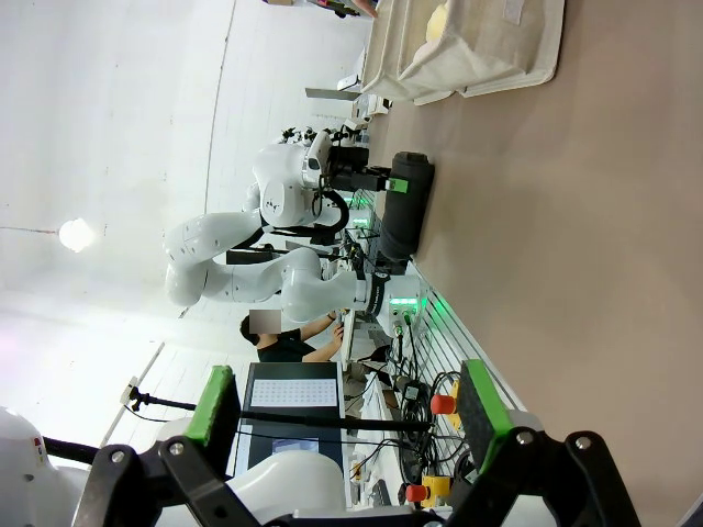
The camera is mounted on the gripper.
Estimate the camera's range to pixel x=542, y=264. 0.36 m
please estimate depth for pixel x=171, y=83 3.85 m
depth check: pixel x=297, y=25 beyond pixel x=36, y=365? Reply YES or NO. YES
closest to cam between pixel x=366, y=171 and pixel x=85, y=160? pixel x=366, y=171
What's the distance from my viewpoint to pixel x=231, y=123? 4.22 m
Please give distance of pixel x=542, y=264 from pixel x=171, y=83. 4.64 m
